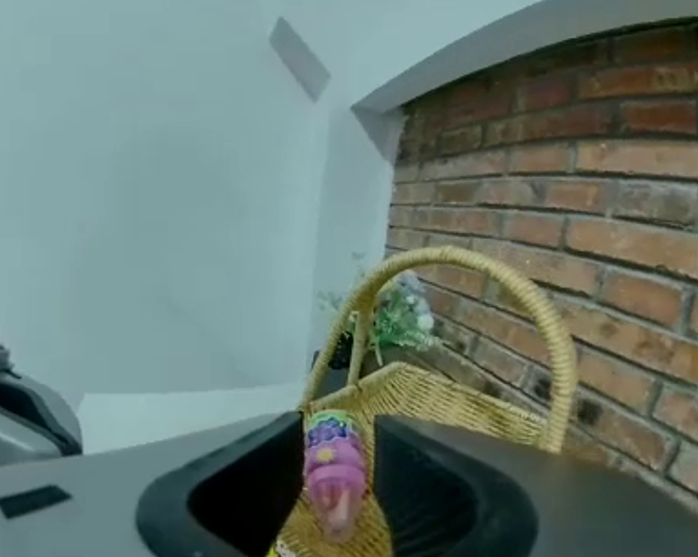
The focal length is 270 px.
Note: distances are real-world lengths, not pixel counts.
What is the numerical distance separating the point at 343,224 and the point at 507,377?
51.7cm

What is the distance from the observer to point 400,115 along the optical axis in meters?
0.686

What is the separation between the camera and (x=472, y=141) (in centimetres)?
49.5

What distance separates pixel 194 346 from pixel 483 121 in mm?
879

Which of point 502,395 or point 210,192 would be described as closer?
point 502,395

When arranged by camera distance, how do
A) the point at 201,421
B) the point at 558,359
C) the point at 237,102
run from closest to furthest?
the point at 558,359, the point at 201,421, the point at 237,102

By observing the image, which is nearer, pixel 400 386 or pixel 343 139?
pixel 400 386

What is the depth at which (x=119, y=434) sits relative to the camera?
1.082ft

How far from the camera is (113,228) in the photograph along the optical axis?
0.560 meters

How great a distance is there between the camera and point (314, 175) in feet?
2.286

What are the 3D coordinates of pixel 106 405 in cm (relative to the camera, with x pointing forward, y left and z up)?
(37.8, 43.9, -23.1)

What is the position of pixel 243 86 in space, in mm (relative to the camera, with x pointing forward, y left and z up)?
(612, 276, 506)

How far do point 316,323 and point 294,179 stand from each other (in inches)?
15.65

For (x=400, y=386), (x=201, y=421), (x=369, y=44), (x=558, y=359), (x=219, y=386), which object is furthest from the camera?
(x=219, y=386)

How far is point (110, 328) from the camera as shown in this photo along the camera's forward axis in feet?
1.957

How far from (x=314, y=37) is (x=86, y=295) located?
0.893m

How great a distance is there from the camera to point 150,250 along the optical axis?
60.6cm

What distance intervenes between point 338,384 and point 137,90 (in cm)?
83.7

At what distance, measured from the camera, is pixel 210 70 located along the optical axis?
0.572m

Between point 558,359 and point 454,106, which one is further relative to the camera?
point 454,106

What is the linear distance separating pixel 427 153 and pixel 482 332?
42.4 centimetres

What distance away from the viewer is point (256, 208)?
68.8 cm

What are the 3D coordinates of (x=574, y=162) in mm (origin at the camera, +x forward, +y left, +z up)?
(325, -334, 170)
